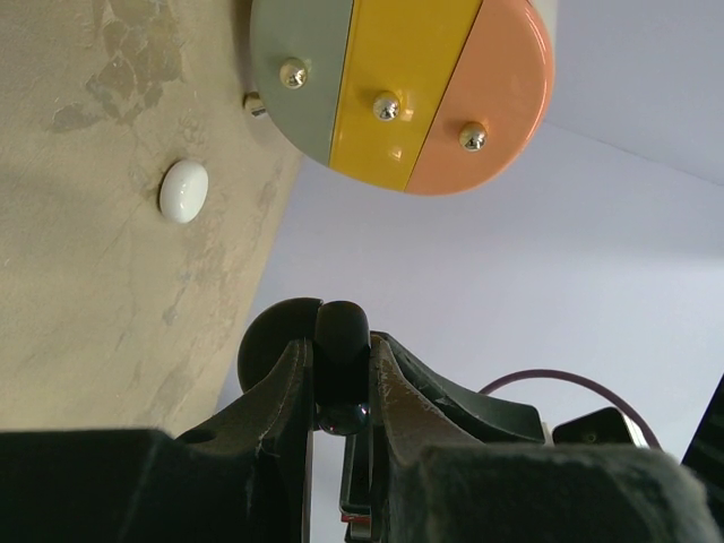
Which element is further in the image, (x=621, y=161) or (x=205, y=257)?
(x=621, y=161)

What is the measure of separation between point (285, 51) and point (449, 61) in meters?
0.13

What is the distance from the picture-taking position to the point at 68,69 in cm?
20.2

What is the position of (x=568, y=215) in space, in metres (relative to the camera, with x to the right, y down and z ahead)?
(0.382, -0.114, 0.833)

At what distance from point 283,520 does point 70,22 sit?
22.6 centimetres

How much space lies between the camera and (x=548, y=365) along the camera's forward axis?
83.1 cm

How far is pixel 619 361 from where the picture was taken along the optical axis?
33.02 inches

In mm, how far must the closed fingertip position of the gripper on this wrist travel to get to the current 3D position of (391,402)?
59

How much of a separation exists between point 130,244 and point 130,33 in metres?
0.14

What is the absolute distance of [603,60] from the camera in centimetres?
59.5

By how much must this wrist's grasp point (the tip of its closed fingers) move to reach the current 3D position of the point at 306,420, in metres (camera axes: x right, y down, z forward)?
(-0.009, 0.014, -0.029)

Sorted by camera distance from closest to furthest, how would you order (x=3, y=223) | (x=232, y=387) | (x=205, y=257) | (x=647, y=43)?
(x=3, y=223) → (x=205, y=257) → (x=647, y=43) → (x=232, y=387)

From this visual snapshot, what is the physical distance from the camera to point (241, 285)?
663 millimetres

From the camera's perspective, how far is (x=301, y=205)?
805 millimetres

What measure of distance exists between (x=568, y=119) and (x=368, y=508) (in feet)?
2.64

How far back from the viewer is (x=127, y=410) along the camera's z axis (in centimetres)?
40.7

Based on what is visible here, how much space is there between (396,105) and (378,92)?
0.02 m

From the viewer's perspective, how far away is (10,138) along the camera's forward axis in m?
0.18

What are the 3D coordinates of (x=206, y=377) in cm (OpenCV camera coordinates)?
(-24.0, 15.2, 65.3)

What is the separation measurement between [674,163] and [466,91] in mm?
727

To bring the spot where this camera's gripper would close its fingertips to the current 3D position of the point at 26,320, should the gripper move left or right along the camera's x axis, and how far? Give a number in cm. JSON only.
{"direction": "left", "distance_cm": 17.5}

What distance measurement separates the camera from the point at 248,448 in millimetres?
64

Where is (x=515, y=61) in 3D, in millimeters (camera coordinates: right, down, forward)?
(100, -146, 297)

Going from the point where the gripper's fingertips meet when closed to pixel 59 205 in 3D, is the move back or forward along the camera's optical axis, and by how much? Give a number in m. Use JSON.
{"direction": "forward", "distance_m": 0.079}

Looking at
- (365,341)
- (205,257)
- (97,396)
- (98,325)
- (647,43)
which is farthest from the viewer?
(647,43)

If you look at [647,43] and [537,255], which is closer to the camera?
[647,43]

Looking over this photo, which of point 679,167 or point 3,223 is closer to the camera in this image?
point 3,223
